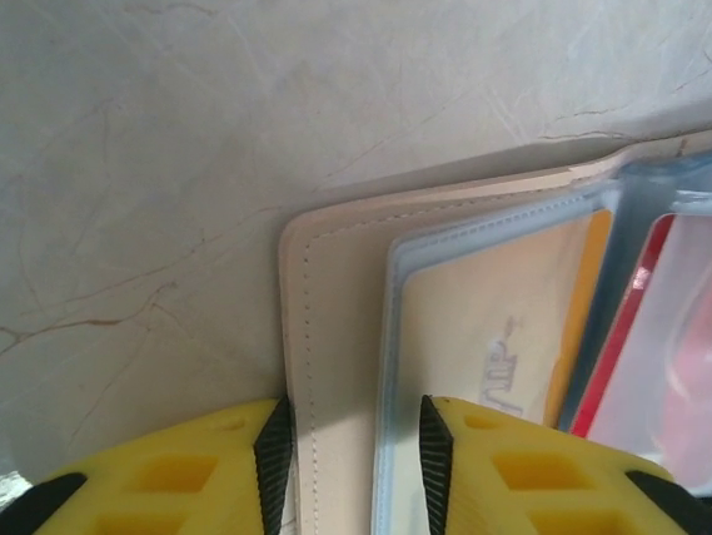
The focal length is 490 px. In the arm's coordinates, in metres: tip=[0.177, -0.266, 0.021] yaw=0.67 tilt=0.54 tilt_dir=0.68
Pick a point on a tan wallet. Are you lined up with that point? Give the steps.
Tan wallet: pixel (334, 247)
Spot straight below the gripper: (346, 411)
Gap right in the image ≈ -0.001 m
Gap up in the image ≈ 0.035 m
Image right, in the arm's axes = (cos(yaw), sin(yaw)) = (cos(0.67), sin(0.67)) = (0.784, 0.621)
Image up, in the arm's axes = (-sin(yaw), cos(yaw)) = (-0.621, 0.784)
Move = gap right × image right + gap up × image up = -0.001 × (0.784, 0.621) + 0.035 × (-0.621, 0.784) = (-0.023, 0.027) m
Target = tip + move = (0.177, -0.266) + (-0.023, 0.027) = (0.154, -0.239) m
Length of the move = √((-0.023)² + 0.027²) = 0.035 m
Lined up (within 0.02 m)? 0.035 ≥ 0.02, so no
